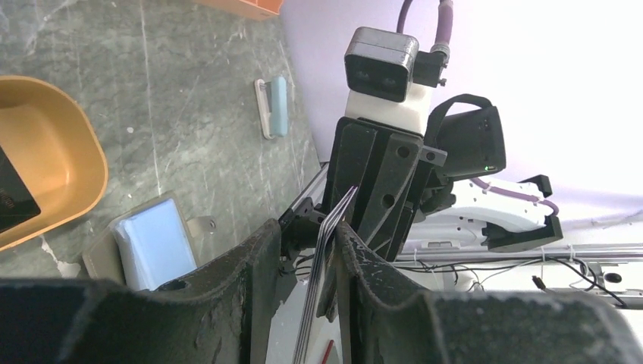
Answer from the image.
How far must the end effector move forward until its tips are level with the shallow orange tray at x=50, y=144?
Close to 106mm.
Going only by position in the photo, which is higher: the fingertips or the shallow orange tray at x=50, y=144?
The shallow orange tray at x=50, y=144 is higher in the photo.
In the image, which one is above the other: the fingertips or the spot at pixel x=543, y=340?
In the image, the fingertips are above the spot at pixel x=543, y=340.
